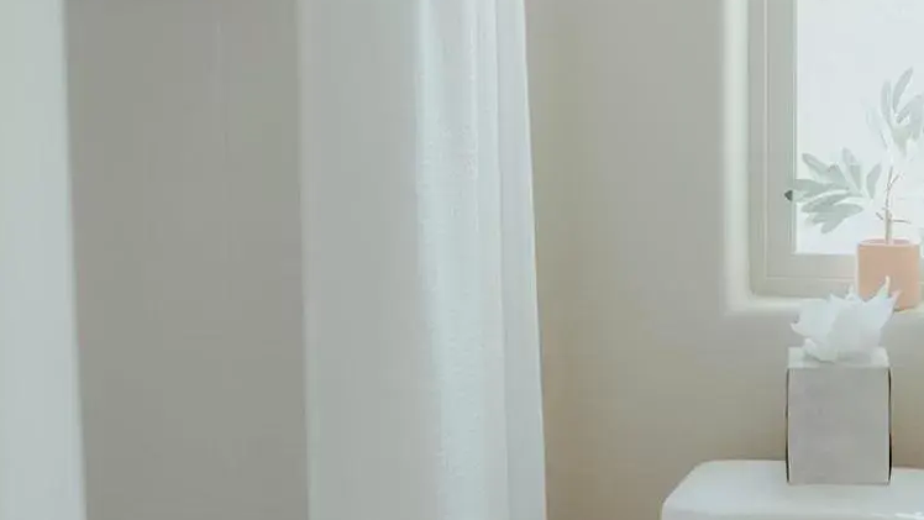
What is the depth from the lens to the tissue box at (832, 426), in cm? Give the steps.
Edge pixels: (838, 360), (838, 486)
True span parallel to the image plane: about 15.6 cm
Span in the image = 486 - 360 = 126 px
Focal length: about 1690 px
Depth = focal length * true span / span in the image = 1690 * 15.6 / 126 = 209.2 cm
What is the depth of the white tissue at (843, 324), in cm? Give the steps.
Edge pixels: (792, 326), (895, 306)
True span parallel to the image plane: about 13.0 cm
Span in the image = sqrt((895 - 792)^2 + (326 - 306)^2) = 105 px
Depth = focal length * true span / span in the image = 1690 * 13.0 / 105 = 209.2 cm
